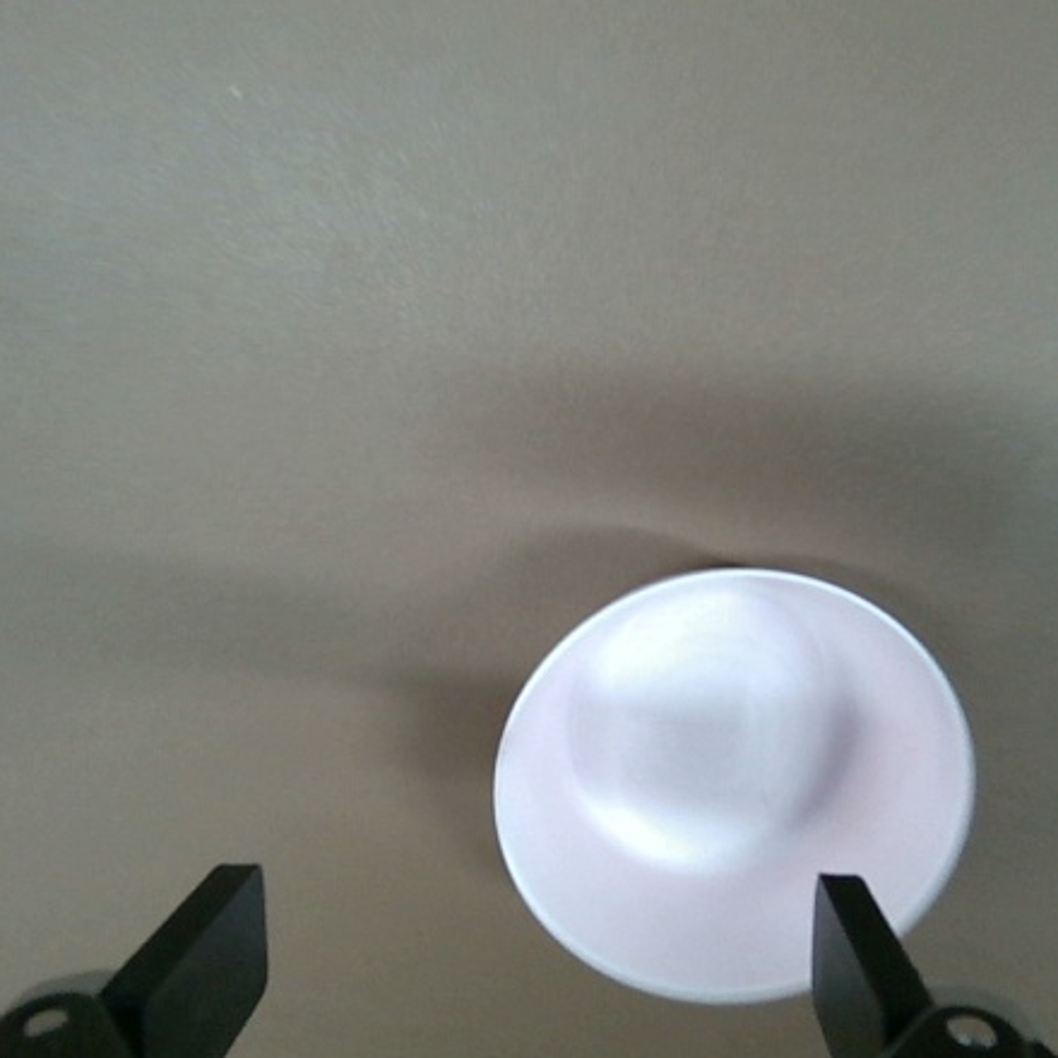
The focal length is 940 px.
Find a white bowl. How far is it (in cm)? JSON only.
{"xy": [739, 734], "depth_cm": 27.2}
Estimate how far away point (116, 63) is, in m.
0.228
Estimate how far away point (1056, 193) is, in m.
0.239
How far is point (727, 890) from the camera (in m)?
0.273
